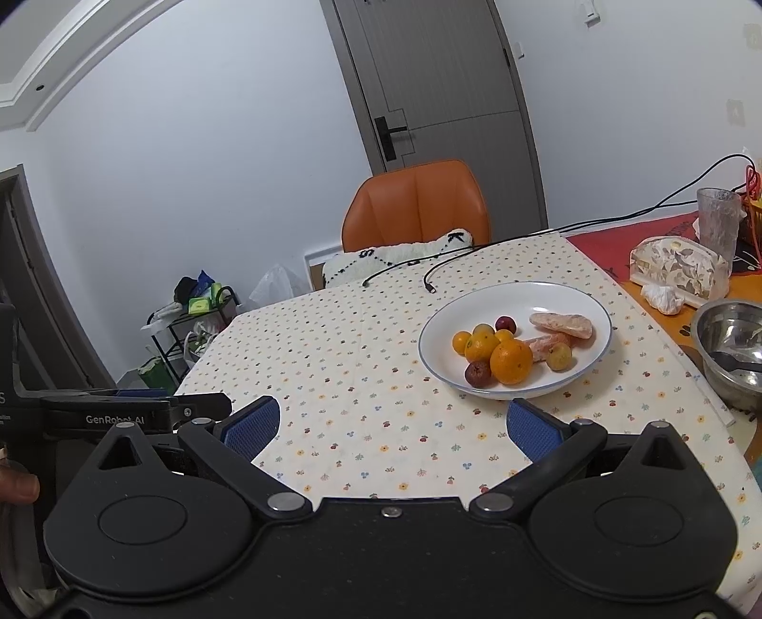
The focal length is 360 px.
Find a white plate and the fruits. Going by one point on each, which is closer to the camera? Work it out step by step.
White plate: pixel (476, 304), depth ≈ 43.5 cm
Fruits: pixel (510, 360), depth ≈ 31.1 cm
Comparison: 31.1 < 43.5
Closer to the camera: fruits
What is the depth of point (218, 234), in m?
1.845
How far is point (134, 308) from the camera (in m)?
2.035
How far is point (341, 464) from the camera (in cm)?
30.3
